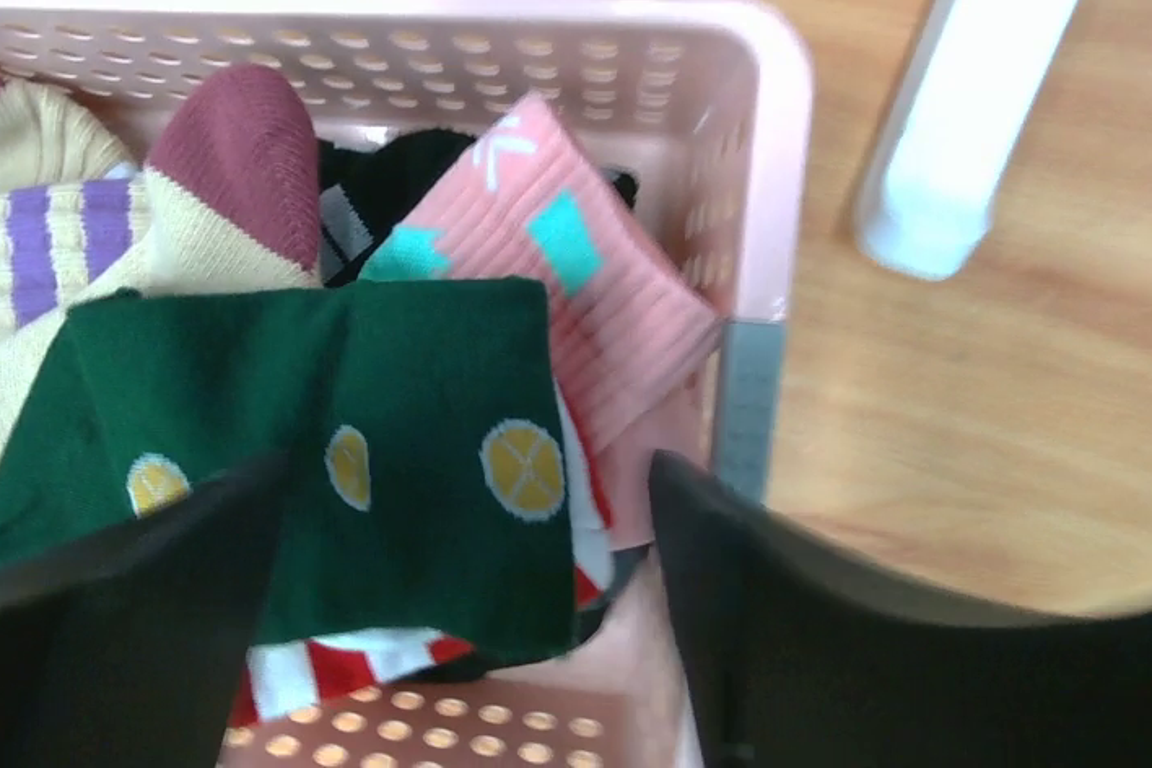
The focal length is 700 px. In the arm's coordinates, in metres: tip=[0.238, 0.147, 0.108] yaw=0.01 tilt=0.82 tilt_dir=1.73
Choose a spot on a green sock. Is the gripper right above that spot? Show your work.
Green sock: at (347, 410)
Where the gripper would land: (465, 465)
Offset right in the image ≈ -0.024 m
Offset up in the image ≈ 0.011 m
Image right, in the arm's axes = (cos(yaw), sin(yaw)) = (cos(0.01), sin(0.01)) = (1.000, 0.010)
Image up, in the arm's axes = (-sin(yaw), cos(yaw)) = (-0.010, 1.000)
Move = offset right × image right + offset up × image up = -0.024 × (1.000, 0.010) + 0.011 × (-0.010, 1.000) = (-0.024, 0.011) m
Goal = tip + move = (0.238, 0.147) + (-0.024, 0.011) = (0.214, 0.158) m
Distance to move = √((-0.024)² + 0.011²) = 0.026 m
Lined up (within 0.02 m)? 0.026 ≥ 0.02, so no
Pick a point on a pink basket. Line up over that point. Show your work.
Pink basket: at (768, 148)
Where the gripper would land: (465, 465)
Offset right in the image ≈ 0.063 m
Offset up in the image ≈ 0.066 m
Image right, in the arm's axes = (cos(yaw), sin(yaw)) = (cos(0.01), sin(0.01)) = (1.000, 0.010)
Image up, in the arm's axes = (-sin(yaw), cos(yaw)) = (-0.010, 1.000)
Move = offset right × image right + offset up × image up = 0.063 × (1.000, 0.010) + 0.066 × (-0.010, 1.000) = (0.062, 0.067) m
Goal = tip + move = (0.238, 0.147) + (0.062, 0.067) = (0.300, 0.214) m
Distance to move = √(0.062² + 0.067²) = 0.091 m
Lined up to begin with (within 0.02 m)? 0.091 ≥ 0.02, so no
